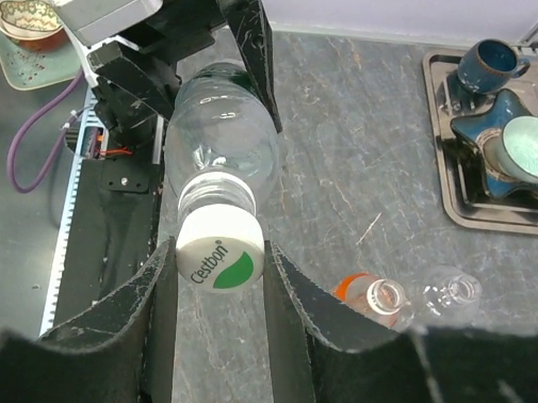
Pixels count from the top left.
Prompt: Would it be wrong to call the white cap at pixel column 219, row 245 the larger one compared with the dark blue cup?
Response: yes

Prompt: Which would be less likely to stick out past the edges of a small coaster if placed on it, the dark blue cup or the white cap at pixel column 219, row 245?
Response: the white cap

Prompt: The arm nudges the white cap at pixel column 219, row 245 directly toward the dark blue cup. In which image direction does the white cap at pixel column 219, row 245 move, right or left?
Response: right

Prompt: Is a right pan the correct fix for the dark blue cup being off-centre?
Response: yes

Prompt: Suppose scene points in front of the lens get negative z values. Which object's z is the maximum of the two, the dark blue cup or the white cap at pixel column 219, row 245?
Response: the white cap

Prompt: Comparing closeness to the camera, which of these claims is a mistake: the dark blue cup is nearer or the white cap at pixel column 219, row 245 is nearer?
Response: the dark blue cup is nearer

